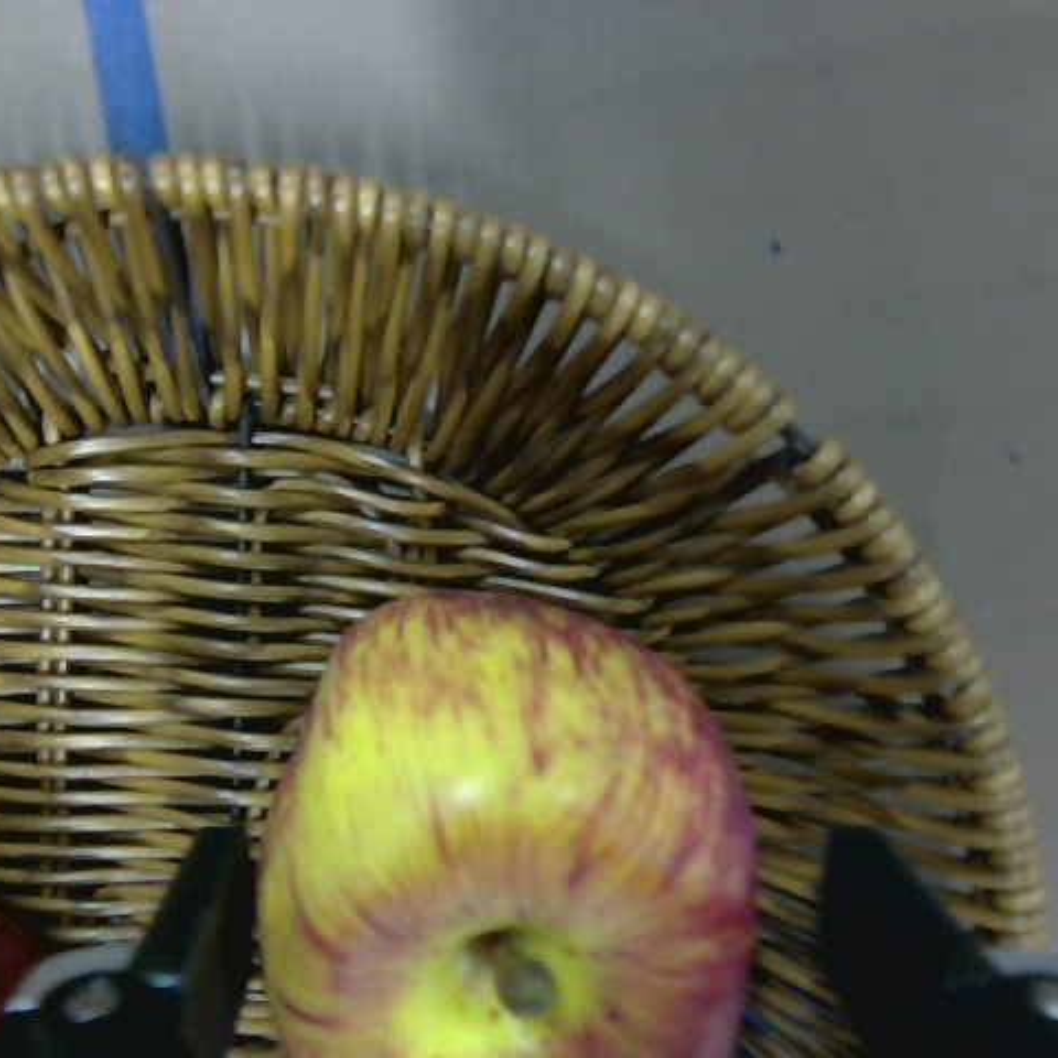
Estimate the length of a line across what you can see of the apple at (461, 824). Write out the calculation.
True size ≈ 5.9 cm
Opposite edges: (267, 824), (752, 824)
Size in pixels = 752 − 267 = 485 px
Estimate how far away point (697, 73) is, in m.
0.168
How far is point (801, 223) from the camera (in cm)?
17.2
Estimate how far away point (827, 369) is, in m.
0.176
